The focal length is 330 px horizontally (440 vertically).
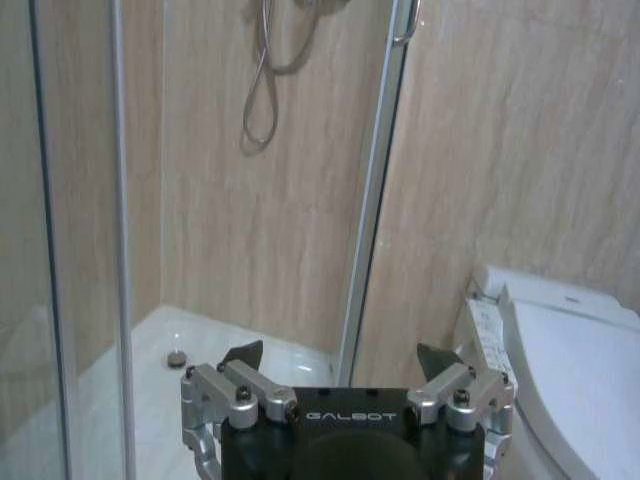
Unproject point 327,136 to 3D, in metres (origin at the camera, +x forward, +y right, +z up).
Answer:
(1.244, 0.010, 0.309)

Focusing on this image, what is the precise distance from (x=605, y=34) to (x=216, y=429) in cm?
146.1

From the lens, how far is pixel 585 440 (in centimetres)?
71.2

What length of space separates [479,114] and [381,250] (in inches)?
20.15

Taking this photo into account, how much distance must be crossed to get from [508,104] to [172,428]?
1415 mm

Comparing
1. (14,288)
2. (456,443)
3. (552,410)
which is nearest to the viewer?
(456,443)

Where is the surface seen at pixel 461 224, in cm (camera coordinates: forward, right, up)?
(125.8, 52.4, 6.0)

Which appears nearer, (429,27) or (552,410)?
(552,410)

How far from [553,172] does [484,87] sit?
0.347 metres

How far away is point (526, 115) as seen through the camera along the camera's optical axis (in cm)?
115.7

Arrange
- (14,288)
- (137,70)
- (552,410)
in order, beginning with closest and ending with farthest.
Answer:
(14,288) < (552,410) < (137,70)

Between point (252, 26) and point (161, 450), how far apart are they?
111.7cm

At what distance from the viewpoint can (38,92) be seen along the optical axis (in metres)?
0.493

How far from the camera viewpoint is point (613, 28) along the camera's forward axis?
3.513 ft

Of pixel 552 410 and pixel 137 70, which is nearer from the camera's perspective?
pixel 552 410

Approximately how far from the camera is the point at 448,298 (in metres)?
1.314

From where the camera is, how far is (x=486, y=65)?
1.139 metres

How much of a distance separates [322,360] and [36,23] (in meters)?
1.163

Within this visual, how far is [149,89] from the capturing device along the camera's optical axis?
3.933 feet

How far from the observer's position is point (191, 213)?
1361mm

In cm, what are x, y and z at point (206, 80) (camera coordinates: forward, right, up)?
(124.8, -45.3, 47.3)

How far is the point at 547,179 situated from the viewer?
46.97 inches

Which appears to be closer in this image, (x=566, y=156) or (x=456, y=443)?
(x=456, y=443)
